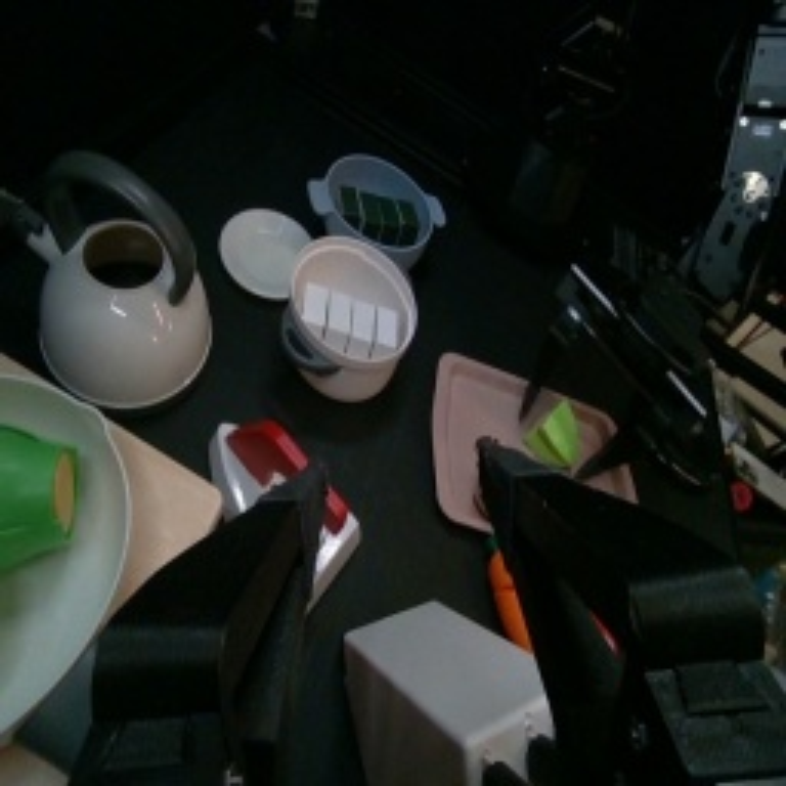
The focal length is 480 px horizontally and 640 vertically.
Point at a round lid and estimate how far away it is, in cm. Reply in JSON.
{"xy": [265, 250], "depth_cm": 47.1}
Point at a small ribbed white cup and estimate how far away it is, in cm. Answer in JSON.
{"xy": [348, 311], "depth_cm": 41.6}
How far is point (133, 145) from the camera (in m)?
0.474
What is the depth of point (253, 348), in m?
0.414
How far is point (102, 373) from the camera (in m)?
0.325
